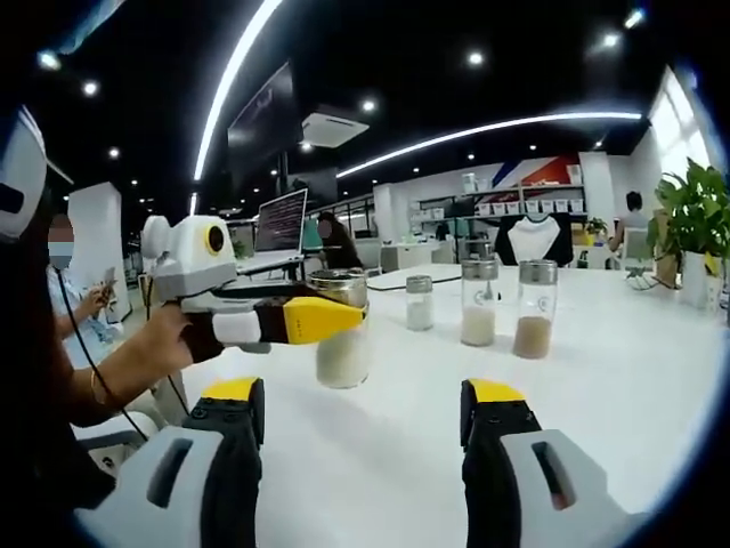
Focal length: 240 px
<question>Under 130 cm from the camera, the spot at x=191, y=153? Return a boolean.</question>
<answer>False</answer>
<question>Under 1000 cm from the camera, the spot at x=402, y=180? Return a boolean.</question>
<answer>True</answer>
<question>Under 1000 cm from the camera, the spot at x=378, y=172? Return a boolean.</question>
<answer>True</answer>
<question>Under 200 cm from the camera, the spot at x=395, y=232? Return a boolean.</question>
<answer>False</answer>
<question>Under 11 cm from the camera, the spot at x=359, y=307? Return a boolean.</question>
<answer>False</answer>
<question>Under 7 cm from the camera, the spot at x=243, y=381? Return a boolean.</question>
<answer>False</answer>
